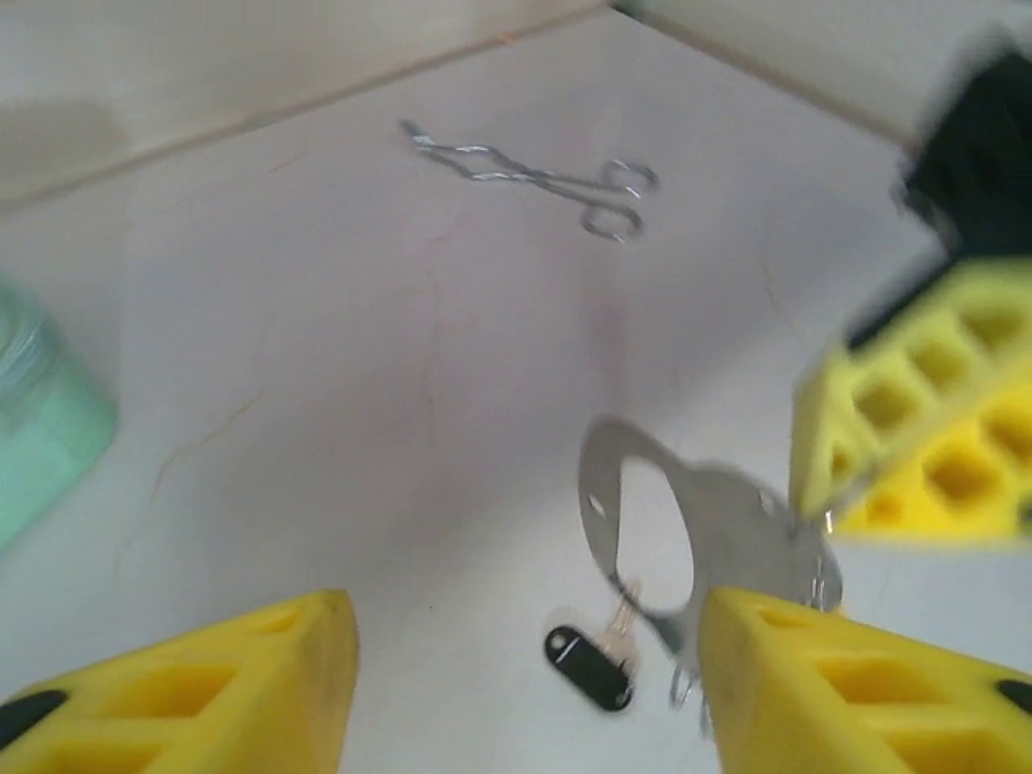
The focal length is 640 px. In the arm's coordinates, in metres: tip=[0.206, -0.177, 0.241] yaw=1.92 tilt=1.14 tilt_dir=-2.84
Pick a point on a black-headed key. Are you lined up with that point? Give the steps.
Black-headed key: at (587, 666)
Spot straight below the gripper: below the picture
Gap right in the picture ≈ 0.048 m
Gap up in the picture ≈ 0.057 m
Picture right, in the arm's axes = (cos(yaw), sin(yaw)) = (cos(1.92), sin(1.92)) = (-0.342, 0.940)
Picture up, in the arm's axes = (-sin(yaw), cos(yaw)) = (-0.940, -0.342)
Move = gap right × picture right + gap up × picture up = 0.048 × (-0.342, 0.940) + 0.057 × (-0.940, -0.342) = (-0.070, 0.026) m
Goal = tip + move = (0.206, -0.177) + (-0.070, 0.026) = (0.136, -0.151) m
Length of the move = √((-0.070)² + 0.026²) = 0.075 m
Lined up (within 0.02 m)? 0.075 ≥ 0.02, so no
